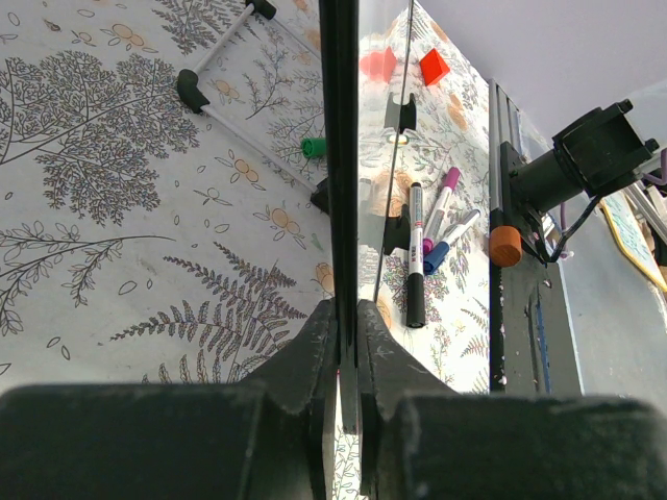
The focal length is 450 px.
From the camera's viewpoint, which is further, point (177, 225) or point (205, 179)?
point (205, 179)

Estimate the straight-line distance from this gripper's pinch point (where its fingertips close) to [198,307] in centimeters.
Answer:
8.2

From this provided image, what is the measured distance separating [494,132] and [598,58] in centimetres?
27.6

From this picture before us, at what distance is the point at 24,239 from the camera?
168 mm

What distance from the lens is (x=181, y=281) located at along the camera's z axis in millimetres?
202

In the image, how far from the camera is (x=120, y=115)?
22.3 cm

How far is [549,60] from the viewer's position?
73.4cm

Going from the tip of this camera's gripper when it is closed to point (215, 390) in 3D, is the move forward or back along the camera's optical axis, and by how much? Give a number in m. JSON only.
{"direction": "back", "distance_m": 0.115}

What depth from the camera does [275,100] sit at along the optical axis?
0.314m

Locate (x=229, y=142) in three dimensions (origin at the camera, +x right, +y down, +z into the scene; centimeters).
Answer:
(-6.0, -6.3, 26.5)

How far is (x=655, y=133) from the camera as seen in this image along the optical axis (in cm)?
42.6

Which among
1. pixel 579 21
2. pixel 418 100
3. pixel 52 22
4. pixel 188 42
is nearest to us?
pixel 52 22

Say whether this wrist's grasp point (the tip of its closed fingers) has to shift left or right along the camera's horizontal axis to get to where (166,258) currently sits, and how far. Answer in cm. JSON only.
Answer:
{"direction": "left", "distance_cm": 7.8}

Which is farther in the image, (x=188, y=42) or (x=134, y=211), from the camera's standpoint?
(x=188, y=42)

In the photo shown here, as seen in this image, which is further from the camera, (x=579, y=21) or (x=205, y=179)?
(x=579, y=21)

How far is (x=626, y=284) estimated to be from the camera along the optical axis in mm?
723

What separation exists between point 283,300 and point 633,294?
2.360 feet

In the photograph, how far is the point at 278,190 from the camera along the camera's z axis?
272 millimetres

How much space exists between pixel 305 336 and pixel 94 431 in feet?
0.246

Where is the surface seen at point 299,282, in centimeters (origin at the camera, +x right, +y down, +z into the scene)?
(-1.8, 1.8, 24.8)

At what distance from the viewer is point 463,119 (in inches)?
22.27

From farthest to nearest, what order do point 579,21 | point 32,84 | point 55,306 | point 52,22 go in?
1. point 579,21
2. point 52,22
3. point 32,84
4. point 55,306

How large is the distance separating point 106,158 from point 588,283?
0.591 m

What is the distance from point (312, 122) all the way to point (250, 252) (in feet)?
0.452

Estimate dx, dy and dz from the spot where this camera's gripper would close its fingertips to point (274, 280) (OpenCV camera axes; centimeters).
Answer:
(-3.5, -0.4, 8.7)

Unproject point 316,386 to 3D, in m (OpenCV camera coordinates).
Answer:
(-0.003, 0.024, 0.077)

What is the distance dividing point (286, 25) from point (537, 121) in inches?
23.56
